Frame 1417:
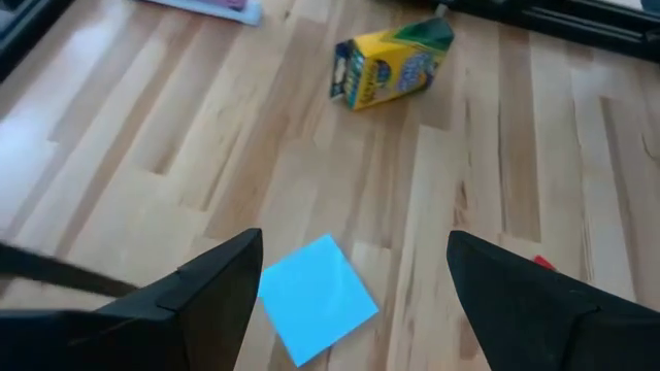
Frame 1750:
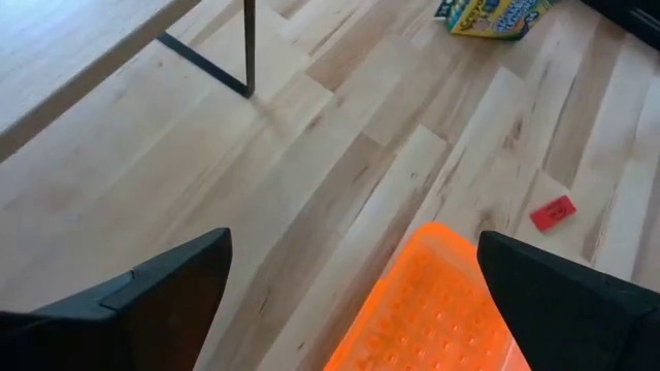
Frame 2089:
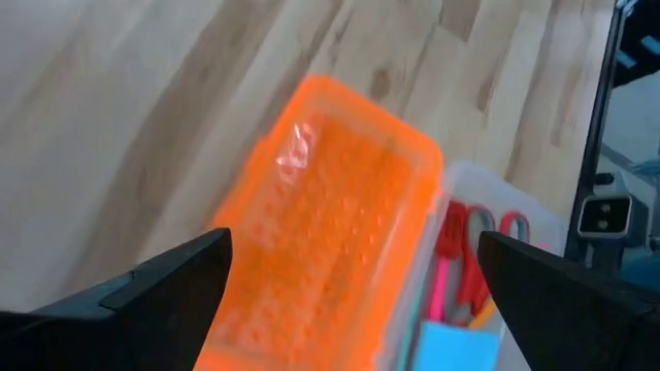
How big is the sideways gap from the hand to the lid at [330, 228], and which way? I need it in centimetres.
left by 1.2
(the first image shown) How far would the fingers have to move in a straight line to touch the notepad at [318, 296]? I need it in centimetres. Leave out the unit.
17.1
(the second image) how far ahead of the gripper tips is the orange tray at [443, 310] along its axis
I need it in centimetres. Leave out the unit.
13.4
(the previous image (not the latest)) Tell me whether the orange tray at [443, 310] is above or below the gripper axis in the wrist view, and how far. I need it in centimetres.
down by 13.8
